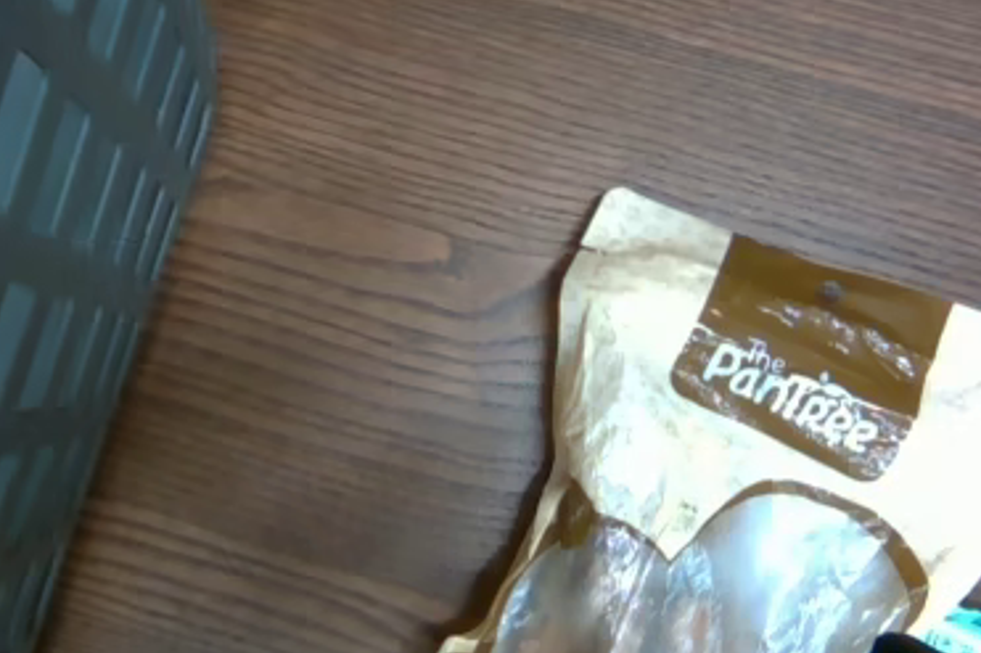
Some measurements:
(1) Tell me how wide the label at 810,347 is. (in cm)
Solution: 7
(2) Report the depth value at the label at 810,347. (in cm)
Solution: 26
